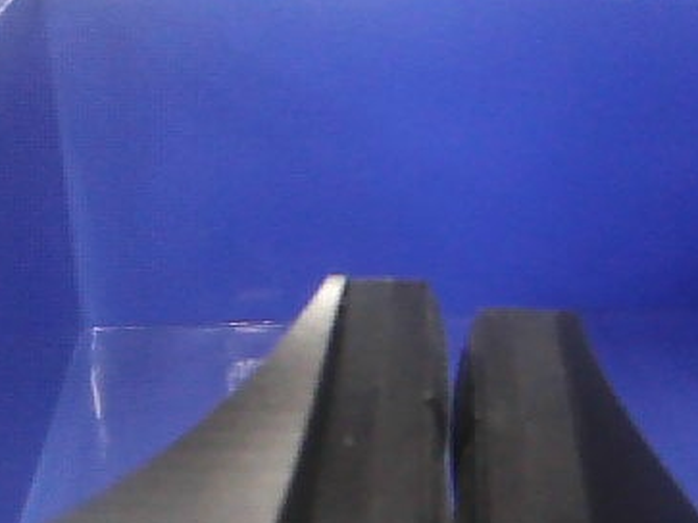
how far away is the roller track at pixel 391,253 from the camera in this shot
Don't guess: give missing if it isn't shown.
missing
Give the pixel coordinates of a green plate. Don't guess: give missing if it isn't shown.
missing
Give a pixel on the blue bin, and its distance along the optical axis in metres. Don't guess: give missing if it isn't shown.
502,158, 0.454 m
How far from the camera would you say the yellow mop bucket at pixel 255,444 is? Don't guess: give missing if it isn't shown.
missing
